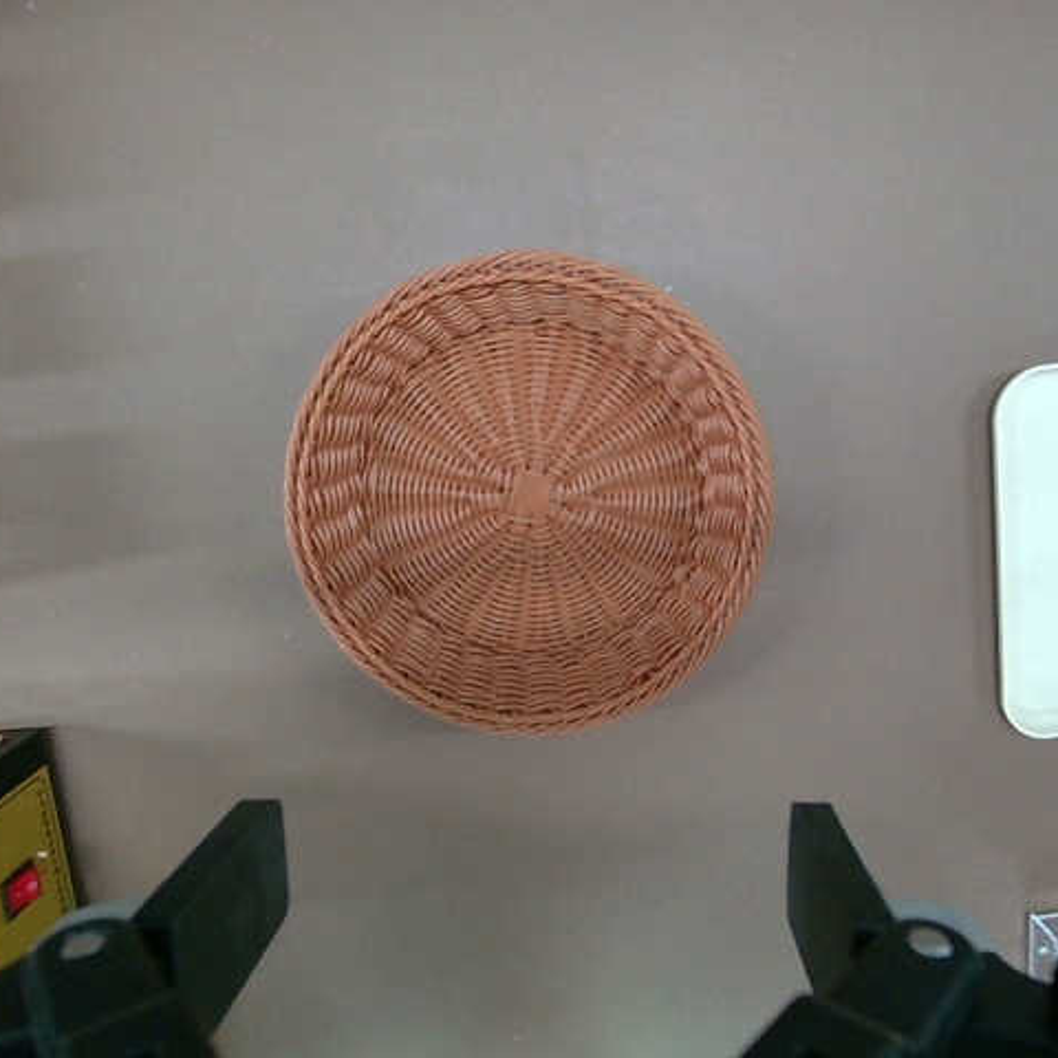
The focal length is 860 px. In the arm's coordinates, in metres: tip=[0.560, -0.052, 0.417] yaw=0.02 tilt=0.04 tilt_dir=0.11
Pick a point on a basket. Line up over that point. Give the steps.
Basket: at (530, 497)
Spot straight below the gripper: (560, 520)
Gap right in the picture ≈ -0.020 m
Gap up in the picture ≈ 0.016 m
Picture right, in the arm's axes = (cos(yaw), sin(yaw)) = (cos(0.02), sin(0.02)) = (1.000, 0.020)
Picture up, in the arm's axes = (-sin(yaw), cos(yaw)) = (-0.020, 1.000)
Move = gap right × picture right + gap up × picture up = -0.020 × (1.000, 0.020) + 0.016 × (-0.020, 1.000) = (-0.020, 0.016) m
Goal = tip + move = (0.560, -0.052) + (-0.020, 0.016) = (0.540, -0.036) m
Length of the move = √((-0.020)² + 0.016²) = 0.026 m
Lined up before the move (within 0.02 m)? 0.026 ≥ 0.02, so no
